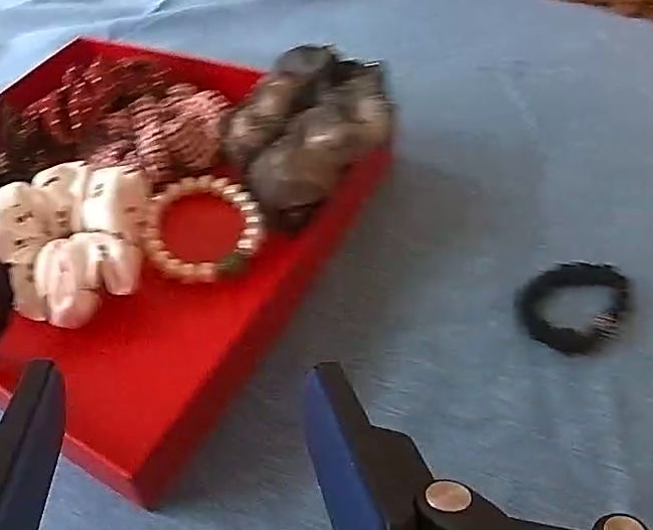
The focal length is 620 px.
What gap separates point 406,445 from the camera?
3.80 inches

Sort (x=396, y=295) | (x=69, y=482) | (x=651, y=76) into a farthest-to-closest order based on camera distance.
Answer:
1. (x=651, y=76)
2. (x=396, y=295)
3. (x=69, y=482)

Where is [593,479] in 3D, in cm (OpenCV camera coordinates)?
(11.0, 8.5, 22.1)

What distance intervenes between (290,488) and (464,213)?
169 mm

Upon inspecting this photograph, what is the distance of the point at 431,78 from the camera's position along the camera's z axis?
1.317 ft

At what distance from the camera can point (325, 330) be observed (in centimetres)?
27.2

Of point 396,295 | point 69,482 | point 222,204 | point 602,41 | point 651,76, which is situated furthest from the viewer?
point 602,41

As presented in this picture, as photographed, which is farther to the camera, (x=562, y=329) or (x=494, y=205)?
(x=494, y=205)

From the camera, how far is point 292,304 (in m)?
0.270

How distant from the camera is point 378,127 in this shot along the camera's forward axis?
26.7 centimetres

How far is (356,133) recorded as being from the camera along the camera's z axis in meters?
0.262

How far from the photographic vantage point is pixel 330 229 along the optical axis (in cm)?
28.4

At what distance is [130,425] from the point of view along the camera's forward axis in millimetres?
234

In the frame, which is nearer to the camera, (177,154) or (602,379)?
(602,379)

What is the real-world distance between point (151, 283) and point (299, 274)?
7.3 cm

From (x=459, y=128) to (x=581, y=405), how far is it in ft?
0.616

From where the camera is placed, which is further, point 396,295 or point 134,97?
point 134,97

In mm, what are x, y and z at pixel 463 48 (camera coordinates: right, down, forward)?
(106, -154, 430)

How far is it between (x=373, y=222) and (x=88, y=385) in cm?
16.1

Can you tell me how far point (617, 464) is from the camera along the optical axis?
0.738 feet

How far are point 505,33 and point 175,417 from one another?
15.21 inches

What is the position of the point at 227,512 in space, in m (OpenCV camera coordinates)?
(-0.032, 0.091, 0.213)

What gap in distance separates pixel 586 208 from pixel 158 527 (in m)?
0.263
